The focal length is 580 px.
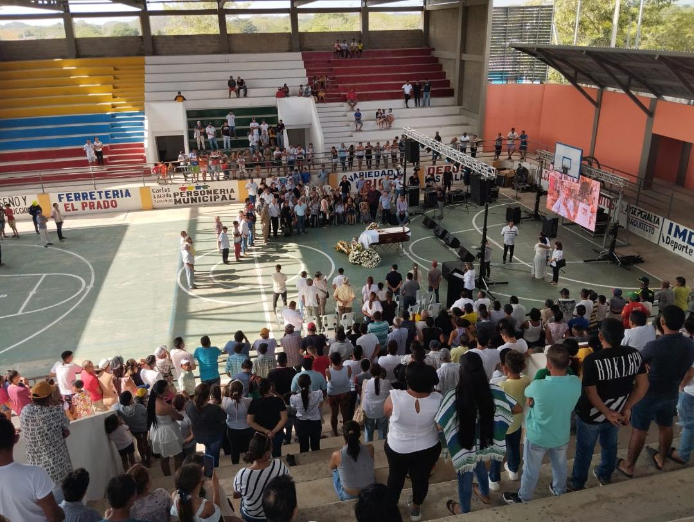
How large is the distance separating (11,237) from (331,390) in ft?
60.4

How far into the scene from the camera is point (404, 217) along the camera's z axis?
22281 millimetres

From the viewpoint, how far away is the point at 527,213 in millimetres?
23312

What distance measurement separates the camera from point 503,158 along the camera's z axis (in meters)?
29.1

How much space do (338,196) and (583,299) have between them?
39.4ft

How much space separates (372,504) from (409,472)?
6.08 ft

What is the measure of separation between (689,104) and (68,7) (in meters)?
32.5

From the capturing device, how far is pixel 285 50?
3741 centimetres

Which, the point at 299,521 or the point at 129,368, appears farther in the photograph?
the point at 129,368

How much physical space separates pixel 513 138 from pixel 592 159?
18.0 feet

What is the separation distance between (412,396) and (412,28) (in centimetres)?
3942

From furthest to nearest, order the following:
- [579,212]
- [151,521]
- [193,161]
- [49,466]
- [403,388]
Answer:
[193,161] → [579,212] → [403,388] → [49,466] → [151,521]

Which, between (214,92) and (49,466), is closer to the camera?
(49,466)

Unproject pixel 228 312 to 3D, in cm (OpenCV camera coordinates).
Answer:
(-318, 138, 1546)

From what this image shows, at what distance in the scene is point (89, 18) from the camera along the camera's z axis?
34.3 metres

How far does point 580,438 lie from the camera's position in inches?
205

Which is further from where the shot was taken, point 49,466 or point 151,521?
point 49,466

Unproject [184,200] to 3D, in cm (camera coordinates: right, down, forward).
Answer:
(-715, -265, 2531)

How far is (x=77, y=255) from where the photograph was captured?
773 inches

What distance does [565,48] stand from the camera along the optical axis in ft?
68.1

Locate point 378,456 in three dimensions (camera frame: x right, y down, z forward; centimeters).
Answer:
(36, 226, 667)

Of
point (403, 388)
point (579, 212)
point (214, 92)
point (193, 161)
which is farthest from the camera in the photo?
point (214, 92)

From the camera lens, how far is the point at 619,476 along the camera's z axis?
5543 millimetres
